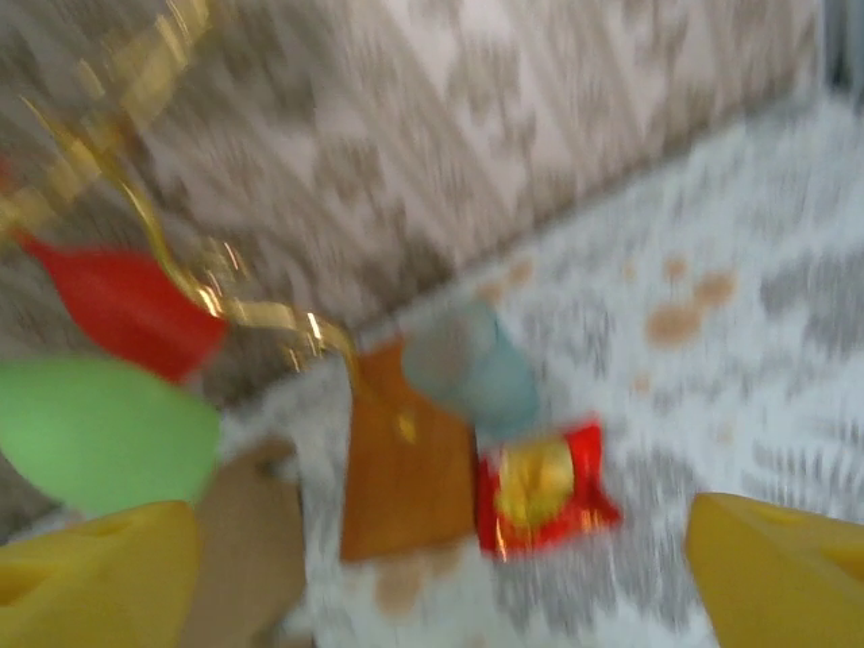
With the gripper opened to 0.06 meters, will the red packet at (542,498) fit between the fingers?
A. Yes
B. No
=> B. No
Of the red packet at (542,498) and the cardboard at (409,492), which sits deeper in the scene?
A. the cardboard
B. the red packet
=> A. the cardboard
